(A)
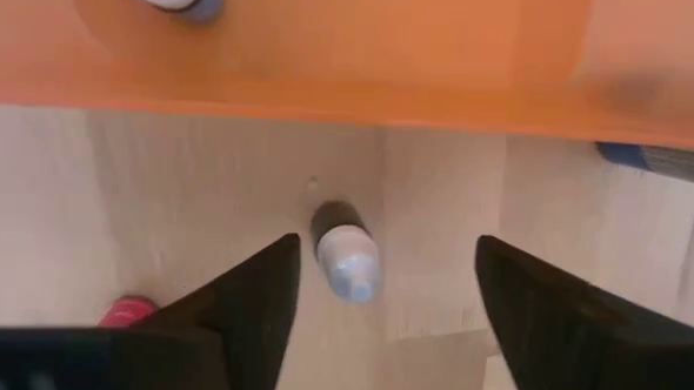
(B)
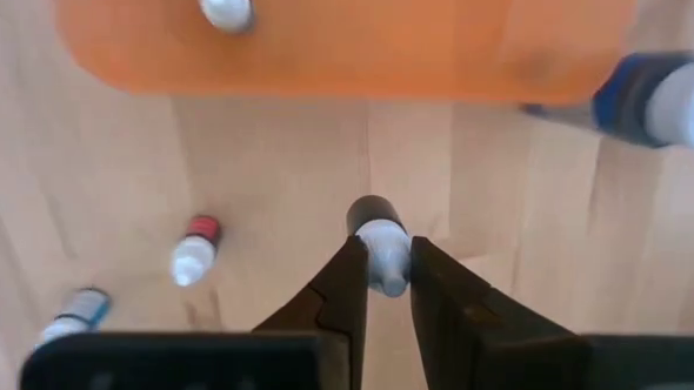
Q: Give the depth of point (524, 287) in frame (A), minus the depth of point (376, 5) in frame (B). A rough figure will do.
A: -4 inches.
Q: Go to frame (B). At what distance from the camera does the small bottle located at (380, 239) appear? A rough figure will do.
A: 4 inches.
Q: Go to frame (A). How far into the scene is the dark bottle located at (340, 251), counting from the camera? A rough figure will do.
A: 4 inches.
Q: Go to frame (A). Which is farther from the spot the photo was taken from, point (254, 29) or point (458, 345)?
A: Point (458, 345).
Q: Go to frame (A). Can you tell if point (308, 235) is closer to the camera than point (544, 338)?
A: No.
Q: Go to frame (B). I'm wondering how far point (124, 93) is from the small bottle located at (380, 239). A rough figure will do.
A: 6 inches.
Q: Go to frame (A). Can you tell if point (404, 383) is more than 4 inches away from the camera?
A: Yes.
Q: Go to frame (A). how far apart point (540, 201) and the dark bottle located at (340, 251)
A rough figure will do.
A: 4 inches.
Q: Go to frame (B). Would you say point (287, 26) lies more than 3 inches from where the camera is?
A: Yes.
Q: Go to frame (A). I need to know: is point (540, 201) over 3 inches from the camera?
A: Yes.
